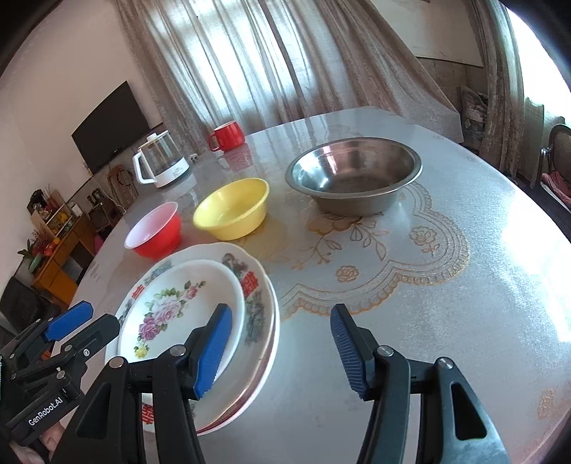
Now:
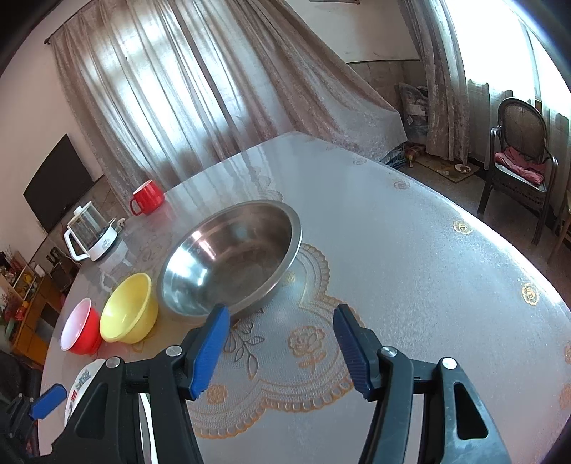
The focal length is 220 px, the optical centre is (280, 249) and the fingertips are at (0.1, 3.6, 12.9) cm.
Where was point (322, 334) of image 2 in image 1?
[434, 233]
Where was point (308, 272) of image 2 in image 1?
[415, 195]
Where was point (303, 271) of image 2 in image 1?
[410, 194]
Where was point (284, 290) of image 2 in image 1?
[398, 203]
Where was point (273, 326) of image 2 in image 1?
[394, 224]
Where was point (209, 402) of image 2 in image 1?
[339, 281]
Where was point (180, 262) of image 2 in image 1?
[308, 165]
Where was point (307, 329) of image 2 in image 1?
[422, 228]
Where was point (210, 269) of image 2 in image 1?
[330, 179]
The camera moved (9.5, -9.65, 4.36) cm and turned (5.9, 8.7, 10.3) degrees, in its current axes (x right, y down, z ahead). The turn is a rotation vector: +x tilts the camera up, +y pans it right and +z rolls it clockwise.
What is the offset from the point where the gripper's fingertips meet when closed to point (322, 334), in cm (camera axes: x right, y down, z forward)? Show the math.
In image 1: (434, 233)
Lens distortion: too large to triangulate
Estimated depth ≈ 17.7 cm
Right of the camera ≈ 3.6 cm
Down from the camera ≈ 7.3 cm
From the fingertips = (right, down, depth) - fingertips = (3.6, 7.3, 17.7) - (0.1, 3.6, 12.9) = (3.5, 3.7, 4.8) cm
Is that point where the fingertips would close? no
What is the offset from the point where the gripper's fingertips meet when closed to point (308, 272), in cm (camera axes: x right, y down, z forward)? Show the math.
In image 1: (415, 195)
Lens distortion: too large to triangulate
Estimated depth ≈ 23.2 cm
Right of the camera = (x - centre x) × depth / focal length = (308 - 280) × 23.2 / 220 = 3.0 cm
Down from the camera = (y - centre y) × depth / focal length = (272 - 249) × 23.2 / 220 = 2.4 cm
From the fingertips = (right, down, depth) - fingertips = (3.0, 2.4, 23.2) - (0.1, 3.6, 12.9) = (2.9, -1.2, 10.3) cm
Is that point where the fingertips would close? no
